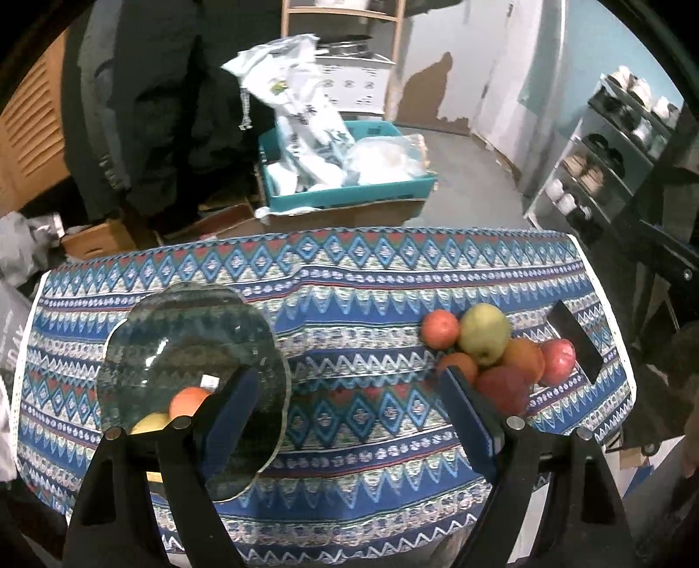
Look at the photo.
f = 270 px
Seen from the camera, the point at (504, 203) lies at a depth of 1.132 m.
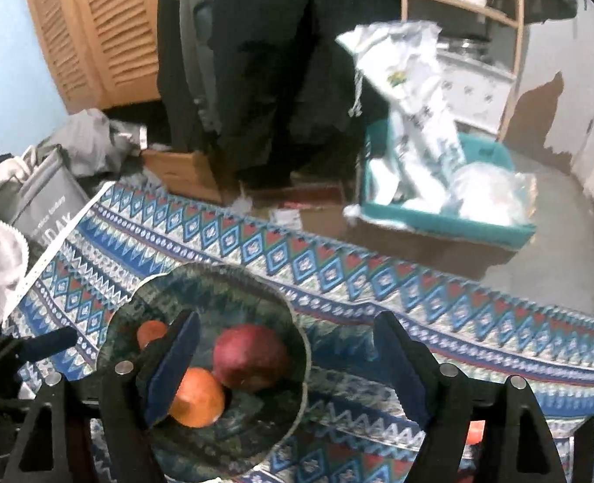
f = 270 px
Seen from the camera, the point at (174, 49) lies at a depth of 0.407 m.
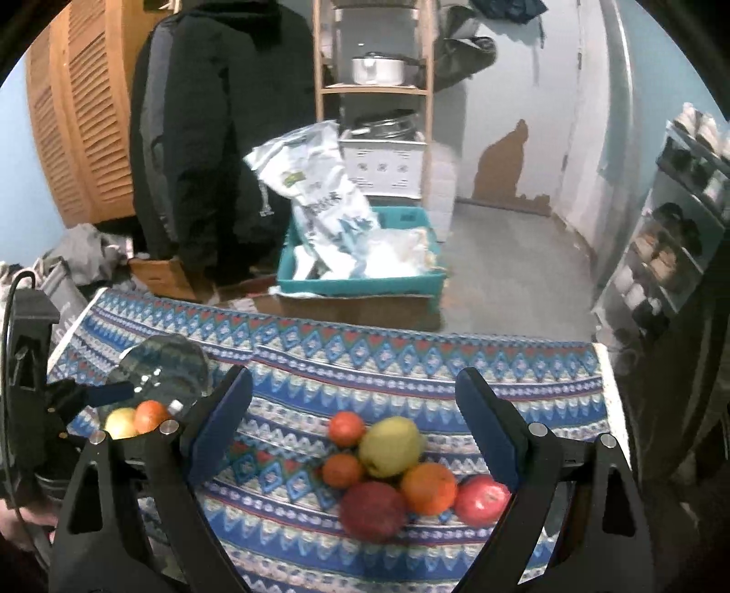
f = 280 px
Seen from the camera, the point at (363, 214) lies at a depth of 0.673 m.
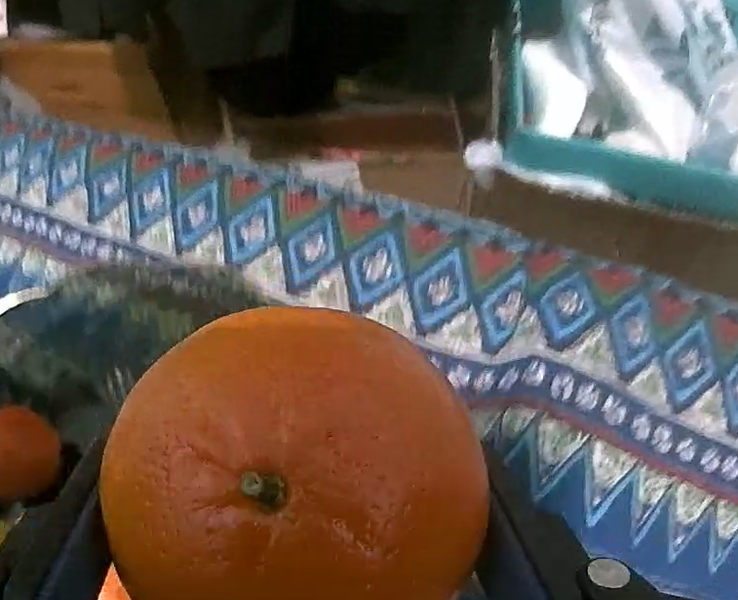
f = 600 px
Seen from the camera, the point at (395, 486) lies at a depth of 0.078 m.
